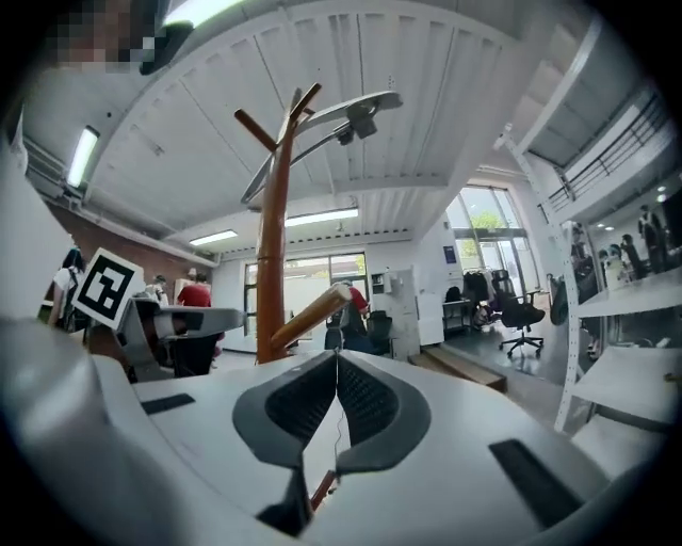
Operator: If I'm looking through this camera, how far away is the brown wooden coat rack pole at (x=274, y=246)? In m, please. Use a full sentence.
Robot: The distance between the lens and the brown wooden coat rack pole at (x=274, y=246) is 0.18 m.
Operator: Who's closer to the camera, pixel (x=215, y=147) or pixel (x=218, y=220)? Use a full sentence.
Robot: Measured from the camera, the closer of pixel (x=215, y=147) and pixel (x=218, y=220) is pixel (x=215, y=147).
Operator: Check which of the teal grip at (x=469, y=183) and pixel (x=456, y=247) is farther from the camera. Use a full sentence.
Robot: No teal grip in view, so I can't say.
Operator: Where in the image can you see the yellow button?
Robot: I'd need a view that shows the yellow button, and this one doesn't.
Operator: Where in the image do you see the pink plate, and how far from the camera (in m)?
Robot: I can't spot any pink plate.
